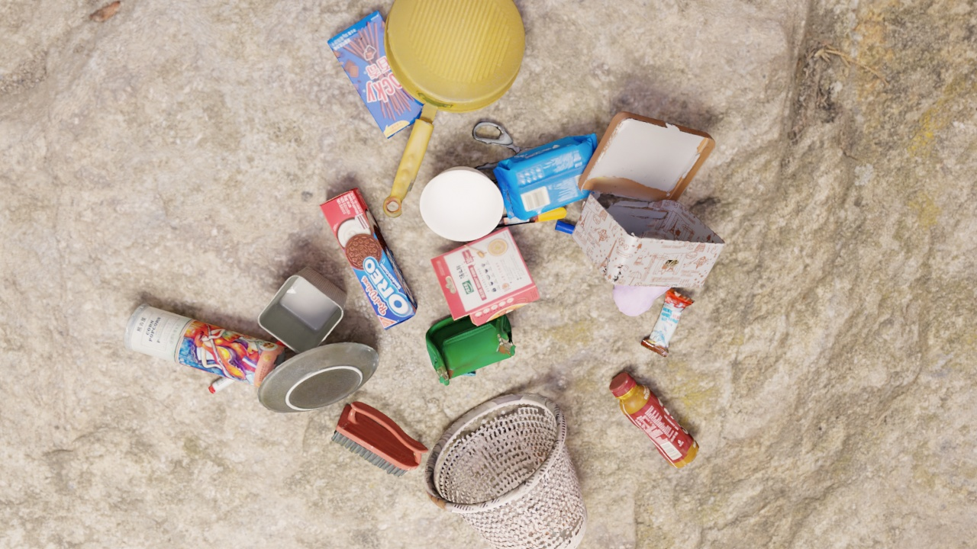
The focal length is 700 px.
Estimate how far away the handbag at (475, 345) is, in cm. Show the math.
Edge pixels: (429, 356), (510, 324)
True size across the line of sight ≈ 13.0 cm
Apparent size = √((510 − 429)² + (356 − 324)²) = 87 px
Depth = focal length × true size ÷ apparent size = 700 × 13.0 ÷ 87 = 104.6 cm
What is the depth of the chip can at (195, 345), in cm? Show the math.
Edge pixels: (126, 326), (273, 369)
True size across the line of sight ≈ 22.2 cm
Apparent size = √((273 − 126)² + (369 − 326)²) = 153 px
Depth = focal length × true size ÷ apparent size = 700 × 22.2 ÷ 153 = 101.6 cm
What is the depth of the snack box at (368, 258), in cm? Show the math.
Edge pixels: (337, 195), (403, 321)
True size across the line of sight ≈ 20.9 cm
Apparent size = √((403 − 337)² + (321 − 195)²) = 142 px
Depth = focal length × true size ÷ apparent size = 700 × 20.9 ÷ 142 = 103.0 cm
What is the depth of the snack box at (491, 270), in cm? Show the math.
Edge pixels: (444, 297), (525, 261)
True size across the line of sight ≈ 12.9 cm
Apparent size = √((525 − 444)² + (297 − 261)²) = 89 px
Depth = focal length × true size ÷ apparent size = 700 × 12.9 ÷ 89 = 101.5 cm
